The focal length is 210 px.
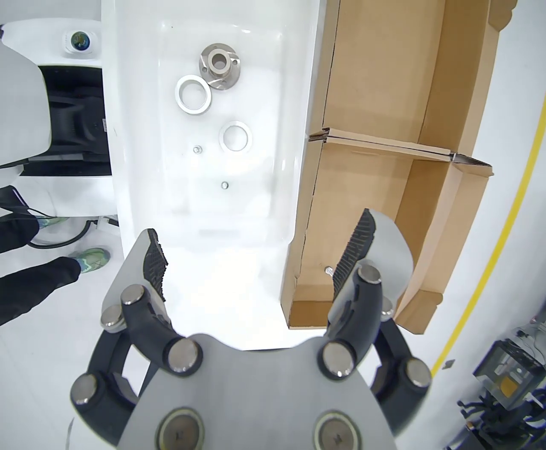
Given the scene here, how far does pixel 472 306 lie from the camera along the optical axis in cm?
154.6

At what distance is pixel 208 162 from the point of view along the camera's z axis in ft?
1.039

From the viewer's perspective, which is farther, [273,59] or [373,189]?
[373,189]

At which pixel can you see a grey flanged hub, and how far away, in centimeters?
(219,65), 26.7 centimeters

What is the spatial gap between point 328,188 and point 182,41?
0.984 ft

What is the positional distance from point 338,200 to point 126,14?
1.322 feet

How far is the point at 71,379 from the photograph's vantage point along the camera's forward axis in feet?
4.335

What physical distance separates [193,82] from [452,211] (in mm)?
595

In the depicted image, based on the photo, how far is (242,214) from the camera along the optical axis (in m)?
0.350

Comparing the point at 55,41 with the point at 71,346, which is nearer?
the point at 55,41

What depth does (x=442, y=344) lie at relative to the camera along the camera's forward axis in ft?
5.446

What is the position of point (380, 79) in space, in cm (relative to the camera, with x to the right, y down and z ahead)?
(18.2, -21.5, 30.8)

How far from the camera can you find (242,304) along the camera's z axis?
0.412m

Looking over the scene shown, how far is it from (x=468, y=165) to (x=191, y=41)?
0.440 m

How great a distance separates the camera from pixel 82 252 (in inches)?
39.95

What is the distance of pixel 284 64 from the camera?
0.288 metres

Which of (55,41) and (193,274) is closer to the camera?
(193,274)

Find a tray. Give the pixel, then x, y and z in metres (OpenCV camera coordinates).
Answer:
(136, 170), at (-0.191, -0.069, 0.306)

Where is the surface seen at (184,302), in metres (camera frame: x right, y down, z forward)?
(-0.154, 0.166, 0.395)
